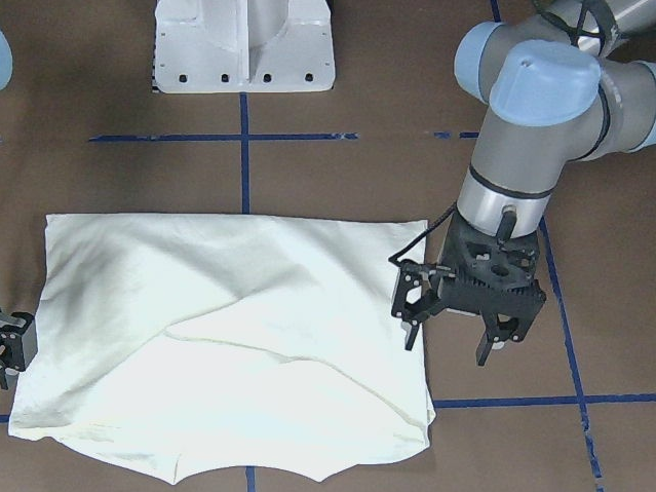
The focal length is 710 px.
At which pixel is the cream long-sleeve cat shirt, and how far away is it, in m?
(176, 347), 0.831 m
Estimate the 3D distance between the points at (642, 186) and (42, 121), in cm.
84.8
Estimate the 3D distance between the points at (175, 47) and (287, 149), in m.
0.241
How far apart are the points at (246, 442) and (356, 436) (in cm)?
12.5
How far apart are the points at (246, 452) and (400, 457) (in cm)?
17.6
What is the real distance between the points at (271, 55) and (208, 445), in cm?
57.9
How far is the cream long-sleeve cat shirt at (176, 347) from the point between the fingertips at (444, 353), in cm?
30.8
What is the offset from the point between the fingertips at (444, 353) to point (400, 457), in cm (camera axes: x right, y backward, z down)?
-4.0, -4.8, 12.1
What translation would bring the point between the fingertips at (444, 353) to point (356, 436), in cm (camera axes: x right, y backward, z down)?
-9.0, -4.5, 9.6
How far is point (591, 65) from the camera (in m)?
0.541
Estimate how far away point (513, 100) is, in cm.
55.4
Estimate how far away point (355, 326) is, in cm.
86.0
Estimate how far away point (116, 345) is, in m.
0.847
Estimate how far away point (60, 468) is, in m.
0.800
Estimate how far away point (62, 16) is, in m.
1.075
